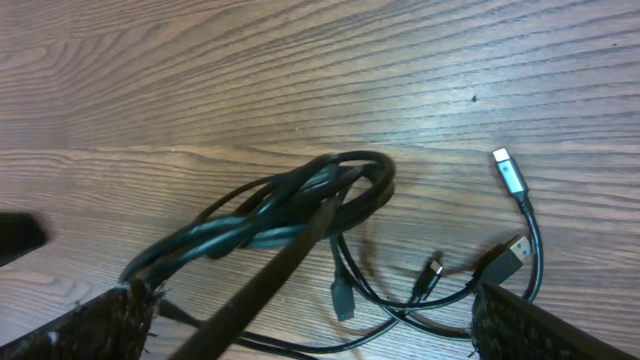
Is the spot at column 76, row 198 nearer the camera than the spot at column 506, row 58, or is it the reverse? spot at column 506, row 58
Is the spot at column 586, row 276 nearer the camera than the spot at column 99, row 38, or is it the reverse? spot at column 586, row 276
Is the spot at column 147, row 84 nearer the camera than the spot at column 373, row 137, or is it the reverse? spot at column 373, row 137
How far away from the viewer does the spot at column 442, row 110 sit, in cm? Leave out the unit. 22.0
